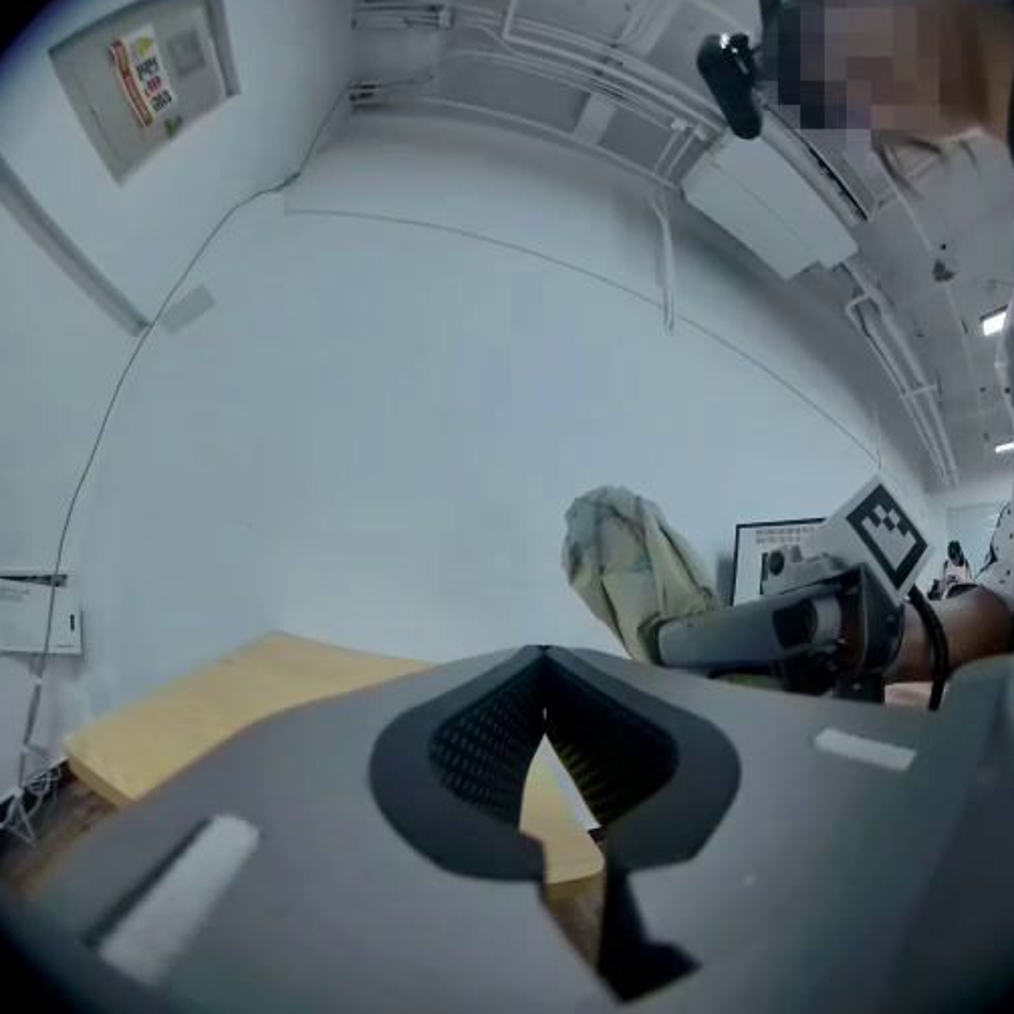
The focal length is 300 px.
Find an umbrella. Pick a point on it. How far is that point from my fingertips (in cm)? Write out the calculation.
Where the fingertips would meet: at (562, 634), depth ≈ 11.0 cm
Umbrella: at (634, 567), depth ≈ 17.5 cm
Ahead = object depth − fingertip depth = 17.5 − 11.0 = 6.5 cm
Right of the fingertips ≈ 4.7 cm
Down from the fingertips ≈ -1.0 cm
Straight-line distance = √(ahead² + right² + down²) = √(6.5² + 4.7² + (-1.0)²) = 8.1 cm
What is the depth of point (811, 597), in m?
0.123
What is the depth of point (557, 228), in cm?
103.4
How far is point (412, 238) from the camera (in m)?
0.842
